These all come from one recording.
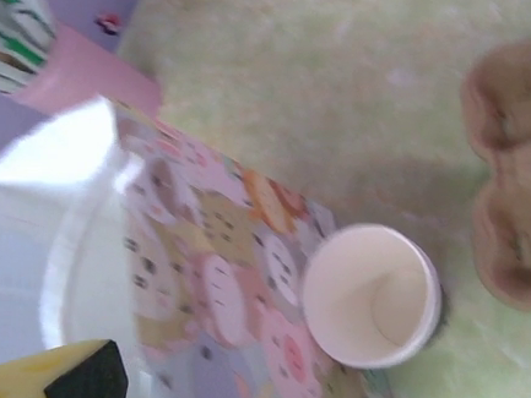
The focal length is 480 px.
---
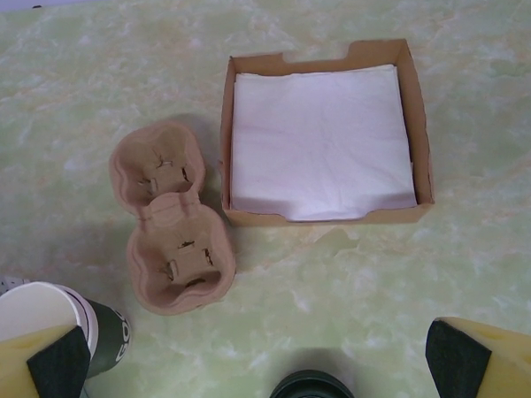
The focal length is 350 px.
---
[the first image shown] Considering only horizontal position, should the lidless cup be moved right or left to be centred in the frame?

left

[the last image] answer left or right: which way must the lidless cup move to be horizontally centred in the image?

right

